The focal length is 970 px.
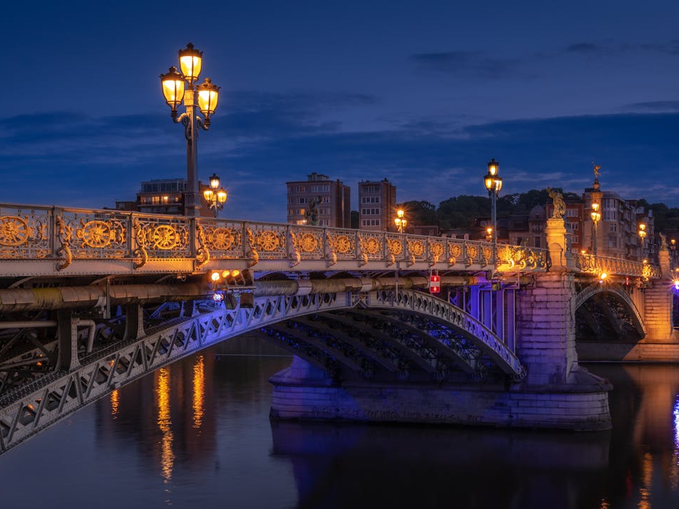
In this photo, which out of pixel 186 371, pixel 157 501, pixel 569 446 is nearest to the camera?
pixel 157 501

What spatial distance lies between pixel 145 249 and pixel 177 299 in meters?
2.21

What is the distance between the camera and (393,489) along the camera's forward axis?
33176 mm

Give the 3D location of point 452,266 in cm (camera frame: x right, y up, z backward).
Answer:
(382, -42, -3258)

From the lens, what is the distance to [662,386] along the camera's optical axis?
60.7m

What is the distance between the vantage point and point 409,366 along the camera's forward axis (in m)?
41.7

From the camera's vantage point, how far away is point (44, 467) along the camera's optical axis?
3502 centimetres

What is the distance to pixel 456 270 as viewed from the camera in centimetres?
3320

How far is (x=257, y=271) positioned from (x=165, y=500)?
12.7m

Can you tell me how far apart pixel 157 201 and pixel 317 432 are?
123ft

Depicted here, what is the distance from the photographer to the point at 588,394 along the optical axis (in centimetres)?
4037

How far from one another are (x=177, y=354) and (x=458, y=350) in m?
21.3

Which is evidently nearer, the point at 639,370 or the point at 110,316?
the point at 110,316

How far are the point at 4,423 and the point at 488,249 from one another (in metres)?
24.0

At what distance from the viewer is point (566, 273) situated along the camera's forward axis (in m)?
42.3

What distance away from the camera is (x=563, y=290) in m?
41.6

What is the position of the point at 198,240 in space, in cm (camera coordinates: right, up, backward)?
(-269, 28, -1849)

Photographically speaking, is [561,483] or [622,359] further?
[622,359]

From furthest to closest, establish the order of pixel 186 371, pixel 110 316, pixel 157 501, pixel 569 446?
pixel 186 371, pixel 569 446, pixel 157 501, pixel 110 316

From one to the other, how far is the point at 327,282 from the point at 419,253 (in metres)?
5.30

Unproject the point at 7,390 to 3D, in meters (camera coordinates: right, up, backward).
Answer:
(-5.58, -2.29, -16.41)

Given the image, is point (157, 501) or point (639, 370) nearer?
point (157, 501)

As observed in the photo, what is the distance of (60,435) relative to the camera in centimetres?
4121
